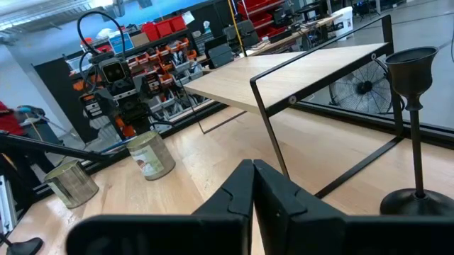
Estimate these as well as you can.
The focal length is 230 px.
The can seen at (150,154) sits 43 cm from the gripper's fingertips.
The fingertips would draw level with the black candle stick holder seen at (418,201) after a forward move of 9 cm.
The up/down move of the end effector in its own frame that lines it up with the black candle stick holder seen at (418,201) is 9 cm down.
The side-to-side move that centers the gripper on the black candle stick holder seen at (418,201) is 18 cm right.
